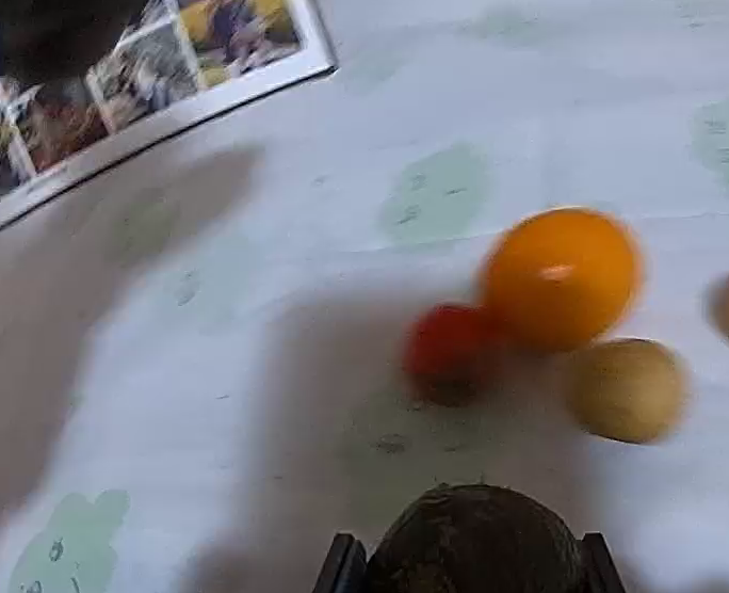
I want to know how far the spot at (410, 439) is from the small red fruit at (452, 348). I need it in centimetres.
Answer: 3 centimetres
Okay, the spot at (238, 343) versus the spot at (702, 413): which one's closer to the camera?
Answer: the spot at (702, 413)
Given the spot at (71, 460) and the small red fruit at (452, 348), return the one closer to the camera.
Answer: the small red fruit at (452, 348)
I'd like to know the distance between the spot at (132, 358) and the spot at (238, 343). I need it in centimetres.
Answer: 5 centimetres
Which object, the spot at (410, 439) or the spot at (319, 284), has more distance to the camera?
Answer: the spot at (319, 284)
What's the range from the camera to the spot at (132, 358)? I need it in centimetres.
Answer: 24 centimetres
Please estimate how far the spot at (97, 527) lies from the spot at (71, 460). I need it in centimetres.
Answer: 4 centimetres
